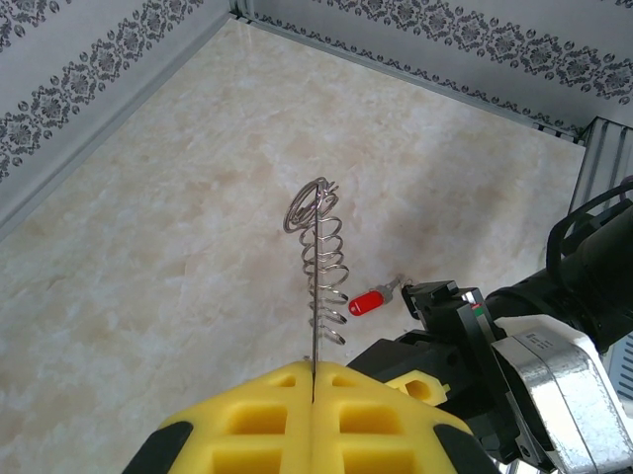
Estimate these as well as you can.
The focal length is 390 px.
Which is at less depth: the point at (279, 338) or the point at (225, 194)? Answer in JSON.
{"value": "point at (279, 338)"}
At what distance from the camera does the point at (302, 420) appear, in centimeters? Answer in JSON.
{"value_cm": 6.5}
If I drew a straight line from the point at (302, 420) to the point at (342, 374), how long would it be, in centimeters? Answer in JSON.
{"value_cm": 2.0}
What depth would a depth sensor at the camera report for the point at (498, 430), in centimeters? Answer in JSON.
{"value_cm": 18.5}
I want to know how far the point at (166, 191) is from the camera. Answer in centimeters. Answer in JSON.
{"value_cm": 59.5}
Tell me if the point at (342, 374) is beyond 5 cm from the camera. Answer in JSON.
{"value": true}
